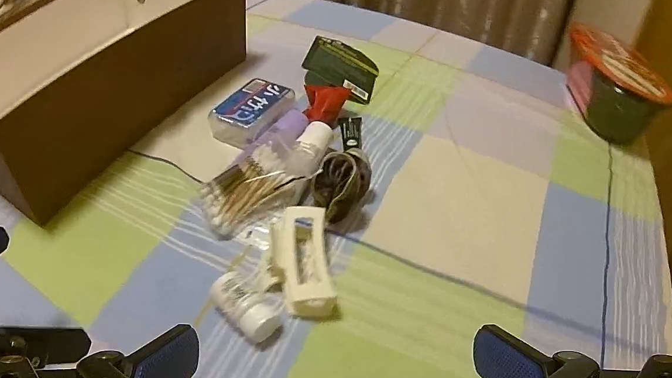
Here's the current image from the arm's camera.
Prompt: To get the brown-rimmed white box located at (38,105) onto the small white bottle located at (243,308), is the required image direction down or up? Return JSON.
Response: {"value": "down"}

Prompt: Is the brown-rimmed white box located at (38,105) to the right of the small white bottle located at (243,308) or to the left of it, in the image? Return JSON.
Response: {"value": "left"}

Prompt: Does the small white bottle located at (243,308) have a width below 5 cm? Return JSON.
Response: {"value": true}

